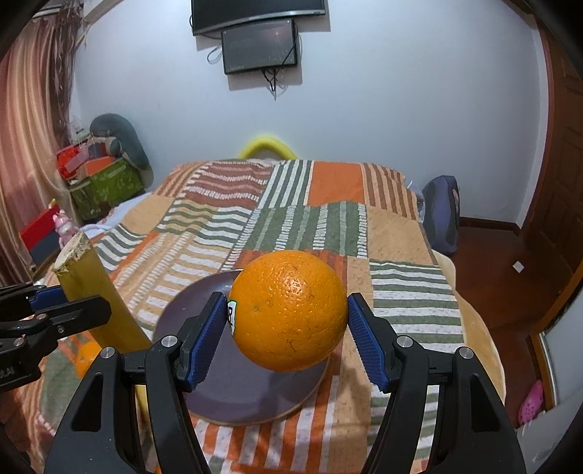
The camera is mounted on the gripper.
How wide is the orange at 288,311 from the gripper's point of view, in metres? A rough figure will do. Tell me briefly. The span of the orange at 288,311 from edge to edge is 0.06 metres.
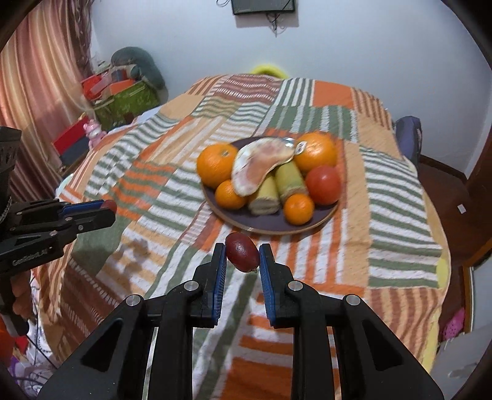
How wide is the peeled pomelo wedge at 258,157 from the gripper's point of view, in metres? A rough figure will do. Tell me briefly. The span of the peeled pomelo wedge at 258,157 from edge to edge is 0.04 metres.
